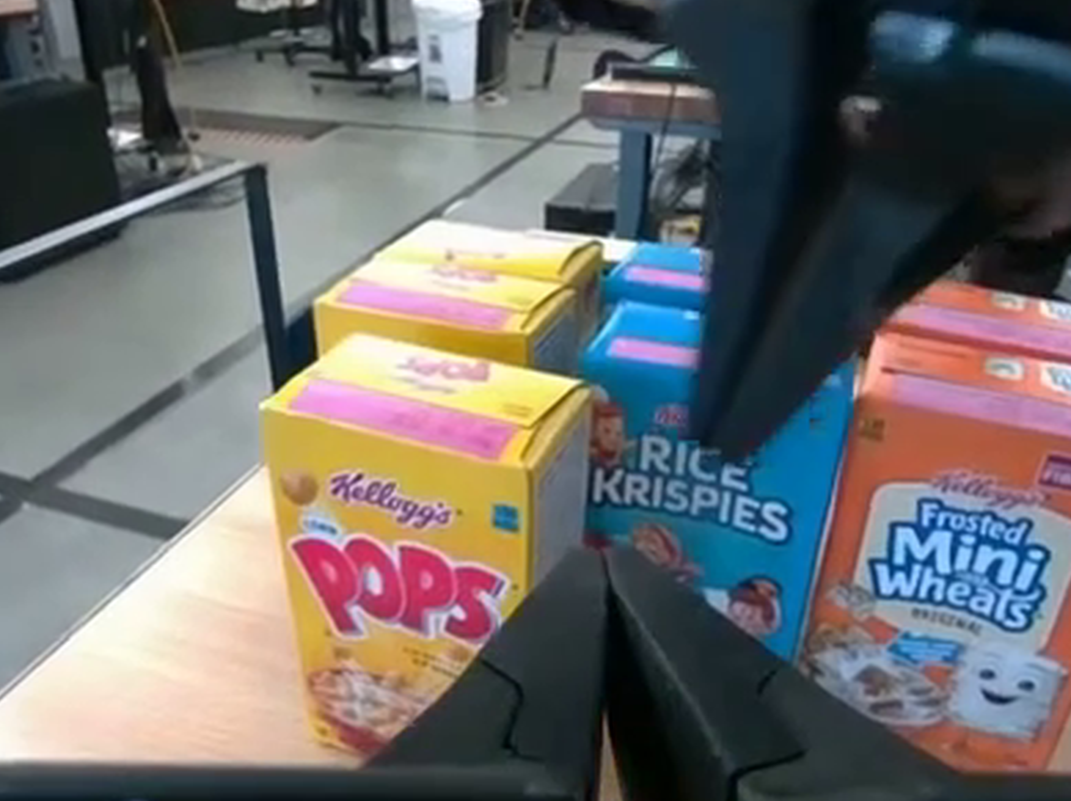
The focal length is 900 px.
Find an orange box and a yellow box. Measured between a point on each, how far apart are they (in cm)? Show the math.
Orange box: at (1009, 469), depth ≈ 21.5 cm
Yellow box: at (463, 309), depth ≈ 26.2 cm
Difference across the image ≈ 14.3 cm
Depth difference = 26.2 − 21.5 = 4.7 cm
Straight-line distance = √(difference across the image² + depth difference²) = √(14.3² + 4.7²) = 15.1 cm
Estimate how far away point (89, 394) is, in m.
2.414
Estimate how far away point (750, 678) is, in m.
0.071
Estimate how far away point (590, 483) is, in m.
0.259
